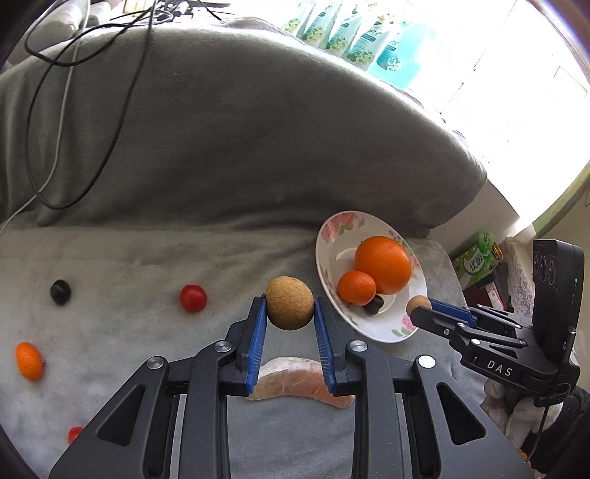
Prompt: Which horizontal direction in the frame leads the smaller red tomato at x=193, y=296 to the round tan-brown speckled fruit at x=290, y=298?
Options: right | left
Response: right

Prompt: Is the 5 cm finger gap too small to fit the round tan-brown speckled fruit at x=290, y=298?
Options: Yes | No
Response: No

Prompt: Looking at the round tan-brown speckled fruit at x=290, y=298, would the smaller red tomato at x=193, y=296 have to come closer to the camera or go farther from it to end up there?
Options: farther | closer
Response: closer

